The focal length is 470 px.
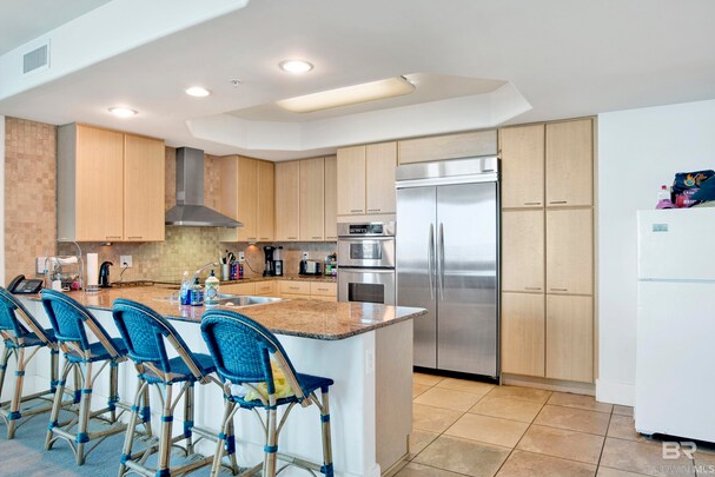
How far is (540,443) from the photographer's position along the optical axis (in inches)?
115

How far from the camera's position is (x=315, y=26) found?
7.31ft

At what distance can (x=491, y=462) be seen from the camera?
2.67 m

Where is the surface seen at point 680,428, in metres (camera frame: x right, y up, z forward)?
(1.98, -1.16, 2.85)

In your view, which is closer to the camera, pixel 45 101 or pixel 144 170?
pixel 45 101

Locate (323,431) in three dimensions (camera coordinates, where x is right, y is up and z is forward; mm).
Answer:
(-156, -884, 2154)

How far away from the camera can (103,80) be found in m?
3.00

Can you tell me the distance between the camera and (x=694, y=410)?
282 centimetres

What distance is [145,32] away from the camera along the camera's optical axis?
242 centimetres

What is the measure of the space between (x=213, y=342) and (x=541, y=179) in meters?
3.04

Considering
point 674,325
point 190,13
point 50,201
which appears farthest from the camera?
point 50,201

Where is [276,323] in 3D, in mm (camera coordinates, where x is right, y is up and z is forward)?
(-388, -406, 2260)

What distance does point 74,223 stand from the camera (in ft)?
12.9

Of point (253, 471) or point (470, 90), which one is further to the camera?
point (470, 90)

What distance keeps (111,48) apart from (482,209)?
2969 millimetres

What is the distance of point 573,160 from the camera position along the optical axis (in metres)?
3.82

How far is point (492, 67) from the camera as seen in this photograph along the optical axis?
2.78 meters

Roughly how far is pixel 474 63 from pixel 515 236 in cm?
180

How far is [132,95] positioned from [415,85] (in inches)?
83.5

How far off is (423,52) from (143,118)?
2473mm

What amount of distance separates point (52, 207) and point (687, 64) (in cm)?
475

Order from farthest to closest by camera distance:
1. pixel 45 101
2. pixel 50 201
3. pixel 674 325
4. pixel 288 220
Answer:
pixel 288 220 → pixel 50 201 → pixel 45 101 → pixel 674 325

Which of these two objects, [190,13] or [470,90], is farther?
[470,90]
